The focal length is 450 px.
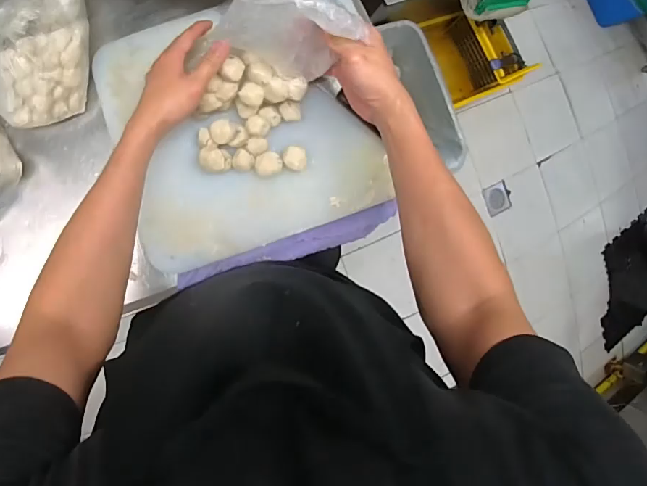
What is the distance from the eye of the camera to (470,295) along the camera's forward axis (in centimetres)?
39.8

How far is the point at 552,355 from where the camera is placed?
1.040 ft

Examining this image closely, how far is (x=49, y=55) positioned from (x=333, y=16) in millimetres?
364

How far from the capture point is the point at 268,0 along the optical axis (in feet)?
1.398

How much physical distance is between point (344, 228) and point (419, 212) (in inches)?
7.45

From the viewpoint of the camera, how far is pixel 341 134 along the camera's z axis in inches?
23.38

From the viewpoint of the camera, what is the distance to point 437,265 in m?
0.424

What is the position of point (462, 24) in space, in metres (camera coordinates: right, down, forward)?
(0.421, -0.606, 1.128)

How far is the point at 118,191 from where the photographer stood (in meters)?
0.406

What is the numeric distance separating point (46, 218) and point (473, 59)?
1171mm

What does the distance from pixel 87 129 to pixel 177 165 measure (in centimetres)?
15.5

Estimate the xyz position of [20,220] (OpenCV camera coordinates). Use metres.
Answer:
(-0.448, -0.023, 0.554)

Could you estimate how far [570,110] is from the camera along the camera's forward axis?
5.465 ft

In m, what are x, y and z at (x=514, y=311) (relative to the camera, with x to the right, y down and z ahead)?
(0.172, 0.064, 0.371)

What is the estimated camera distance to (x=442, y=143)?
110.1cm

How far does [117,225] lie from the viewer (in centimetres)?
39.9

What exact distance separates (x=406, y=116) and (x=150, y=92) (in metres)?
0.284

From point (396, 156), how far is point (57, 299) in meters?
0.365
